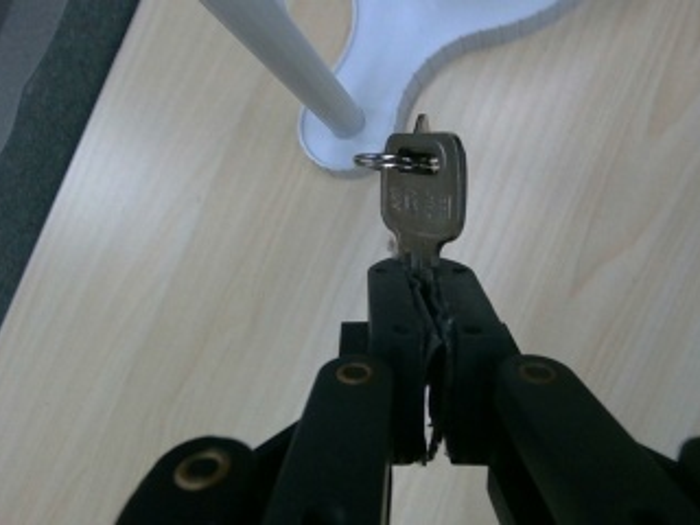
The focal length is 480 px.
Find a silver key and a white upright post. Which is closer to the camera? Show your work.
Silver key: at (421, 200), depth ≈ 11.5 cm
White upright post: at (287, 60), depth ≈ 19.2 cm
Comparison: 11.5 < 19.2
Closer to the camera: silver key
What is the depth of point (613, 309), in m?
0.233
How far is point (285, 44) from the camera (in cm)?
18.4
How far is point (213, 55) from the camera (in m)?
0.321
